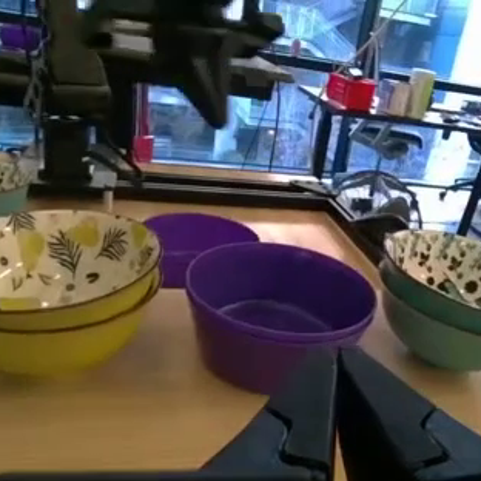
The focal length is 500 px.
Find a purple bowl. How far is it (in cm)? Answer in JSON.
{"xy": [284, 293], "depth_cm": 36.3}
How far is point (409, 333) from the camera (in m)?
0.32
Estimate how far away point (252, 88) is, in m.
1.13
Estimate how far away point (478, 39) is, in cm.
333.4
